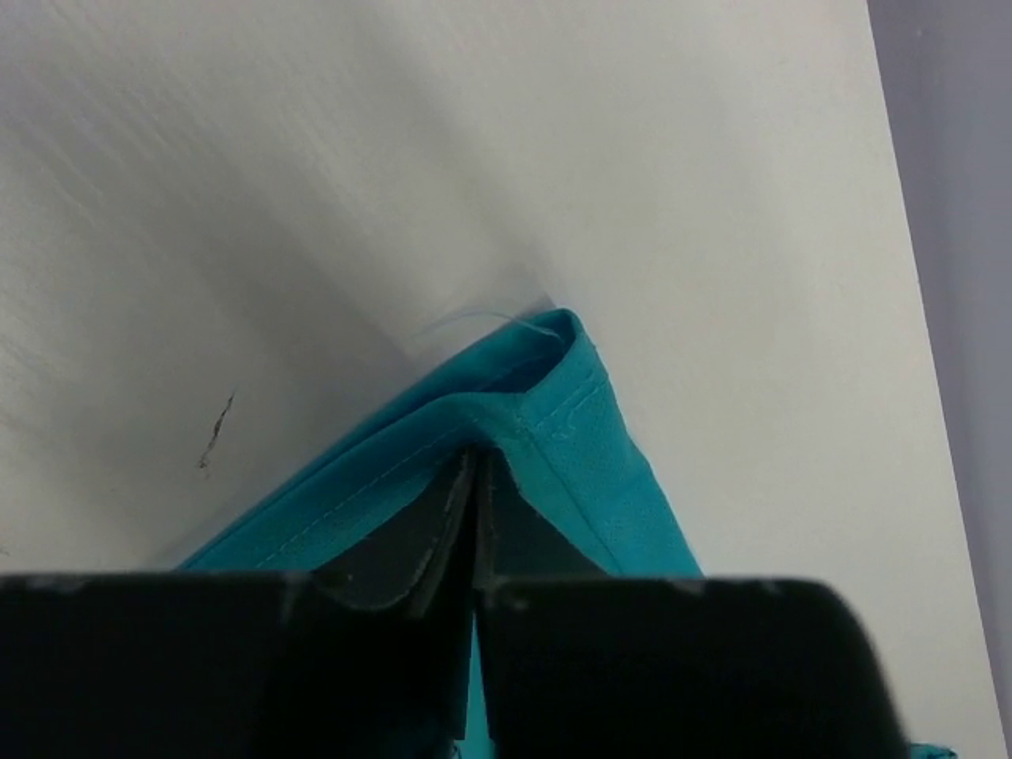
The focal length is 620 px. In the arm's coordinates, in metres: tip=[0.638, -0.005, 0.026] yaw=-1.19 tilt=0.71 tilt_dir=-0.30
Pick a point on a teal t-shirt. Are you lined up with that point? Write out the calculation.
Teal t-shirt: pixel (554, 419)
Going straight down, the gripper lands at: (473, 450)
Offset right in the image ≈ 0.019 m
Offset up in the image ≈ 0.006 m
Image right, in the arm's axes = (cos(yaw), sin(yaw)) = (cos(-1.19), sin(-1.19)) = (0.372, -0.928)
Image up, in the arm's axes = (-sin(yaw), cos(yaw)) = (0.928, 0.372)
Move = offset right × image right + offset up × image up = 0.019 × (0.372, -0.928) + 0.006 × (0.928, 0.372) = (0.013, -0.015) m
Goal = tip + move = (0.638, -0.005) + (0.013, -0.015) = (0.651, -0.020) m
Distance to move = √(0.013² + (-0.015)²) = 0.01985 m
Lined up (within 0.02 m)? 0.01985 < 0.02, so yes
